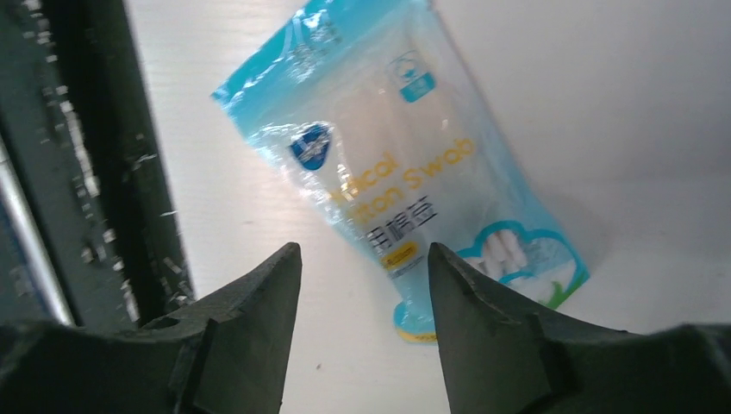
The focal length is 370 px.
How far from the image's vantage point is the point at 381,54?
0.148 m

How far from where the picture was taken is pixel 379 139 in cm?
15.9

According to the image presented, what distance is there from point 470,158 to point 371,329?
0.106m

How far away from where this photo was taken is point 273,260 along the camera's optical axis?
0.394ft

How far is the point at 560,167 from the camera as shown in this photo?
153 millimetres

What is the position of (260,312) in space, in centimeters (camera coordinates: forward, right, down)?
(9.1, -2.7, 2.6)

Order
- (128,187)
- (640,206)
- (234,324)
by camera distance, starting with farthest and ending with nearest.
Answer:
1. (128,187)
2. (640,206)
3. (234,324)

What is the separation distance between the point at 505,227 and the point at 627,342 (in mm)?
124

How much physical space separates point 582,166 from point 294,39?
129mm

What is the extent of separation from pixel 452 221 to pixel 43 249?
22.9 cm

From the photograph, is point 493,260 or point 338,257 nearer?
point 493,260

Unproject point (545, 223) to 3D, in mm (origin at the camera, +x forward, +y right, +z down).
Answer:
(160, 76, 7)

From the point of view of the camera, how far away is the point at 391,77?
0.150 m

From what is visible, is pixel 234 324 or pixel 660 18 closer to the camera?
pixel 234 324

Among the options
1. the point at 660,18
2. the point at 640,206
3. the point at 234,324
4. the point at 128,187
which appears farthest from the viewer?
the point at 128,187

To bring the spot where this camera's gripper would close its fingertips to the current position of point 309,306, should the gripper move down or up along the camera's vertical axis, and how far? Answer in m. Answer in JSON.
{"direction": "down", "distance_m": 0.037}

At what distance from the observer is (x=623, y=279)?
6.62 inches

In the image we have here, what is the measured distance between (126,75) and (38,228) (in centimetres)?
10.4

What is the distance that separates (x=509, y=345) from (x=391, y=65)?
118 mm

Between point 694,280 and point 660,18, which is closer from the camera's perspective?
point 660,18

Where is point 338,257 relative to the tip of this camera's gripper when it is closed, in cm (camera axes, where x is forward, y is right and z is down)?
(3.7, -1.3, 0.8)

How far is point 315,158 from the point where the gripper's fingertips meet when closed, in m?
0.047

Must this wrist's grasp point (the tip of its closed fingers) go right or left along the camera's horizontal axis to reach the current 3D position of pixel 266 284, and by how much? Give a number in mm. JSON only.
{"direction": "left", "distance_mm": 25}

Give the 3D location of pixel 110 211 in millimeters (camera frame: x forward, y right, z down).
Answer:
(198, -139, 2)

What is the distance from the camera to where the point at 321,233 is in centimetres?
18.2

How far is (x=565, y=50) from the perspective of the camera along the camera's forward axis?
0.454ft

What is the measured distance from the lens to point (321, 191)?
17.2cm
